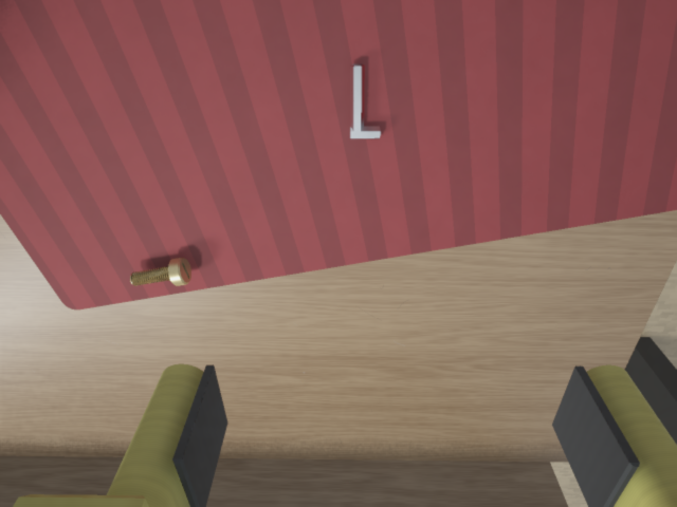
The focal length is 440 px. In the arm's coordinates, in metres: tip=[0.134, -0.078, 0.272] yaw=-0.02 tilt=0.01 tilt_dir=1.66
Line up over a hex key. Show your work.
Hex key: pixel (359, 106)
Going straight down, the gripper lands at: (363, 122)
Offset right in the picture ≈ -0.003 m
Offset up in the picture ≈ 0.012 m
Picture right, in the arm's axes = (cos(yaw), sin(yaw)) = (cos(-0.02), sin(-0.02)) = (1.000, -0.020)
Picture up, in the arm's axes = (-sin(yaw), cos(yaw)) = (0.020, 1.000)
Move = offset right × picture right + offset up × picture up = -0.003 × (1.000, -0.020) + 0.012 × (0.020, 1.000) = (-0.003, 0.012) m
Goal = tip + move = (0.134, -0.078) + (-0.003, 0.012) = (0.131, -0.066) m
Distance to move = √((-0.003)² + 0.012²) = 0.012 m
Lined up before the move (within 0.02 m)? 0.012 < 0.02, so yes
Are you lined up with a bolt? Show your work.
Bolt: pixel (172, 271)
Going straight down, the gripper lands at: (363, 122)
Offset right in the picture ≈ -0.152 m
Offset up in the picture ≈ -0.114 m
Picture right, in the arm's axes = (cos(yaw), sin(yaw)) = (cos(-0.02), sin(-0.02)) = (1.000, -0.020)
Picture up, in the arm's axes = (-sin(yaw), cos(yaw)) = (0.020, 1.000)
Move = offset right × picture right + offset up × picture up = -0.152 × (1.000, -0.020) + (-0.114) × (0.020, 1.000) = (-0.154, -0.111) m
Goal = tip + move = (0.134, -0.078) + (-0.154, -0.111) = (-0.020, -0.189) m
Distance to move = √((-0.154)² + (-0.111)²) = 0.190 m
Lined up (within 0.02 m)? 0.190 ≥ 0.02, so no
